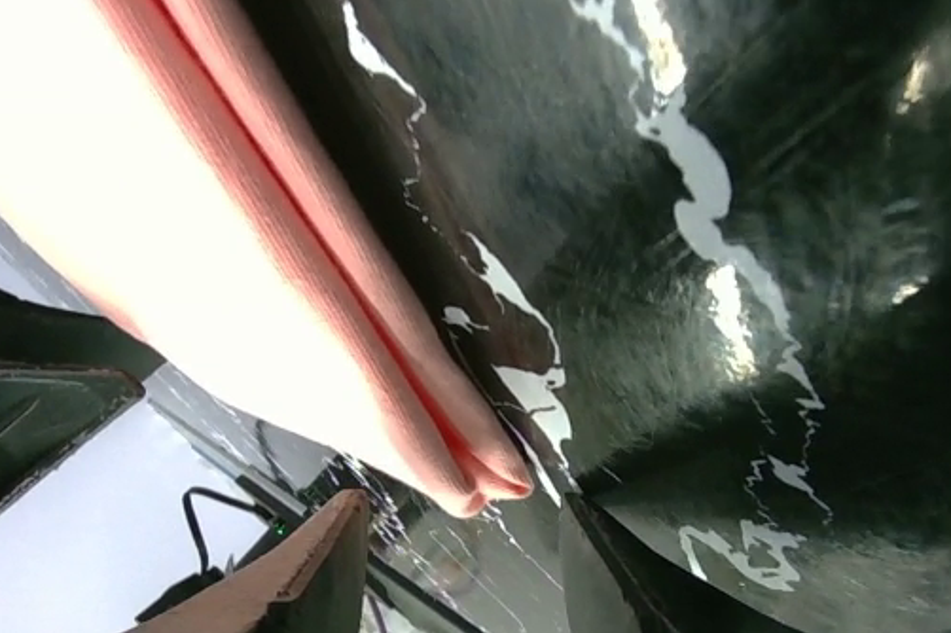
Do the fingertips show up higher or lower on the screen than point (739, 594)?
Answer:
Higher.
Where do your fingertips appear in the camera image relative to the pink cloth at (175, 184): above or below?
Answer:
Below.
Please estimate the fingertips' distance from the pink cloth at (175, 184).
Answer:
About 78mm.
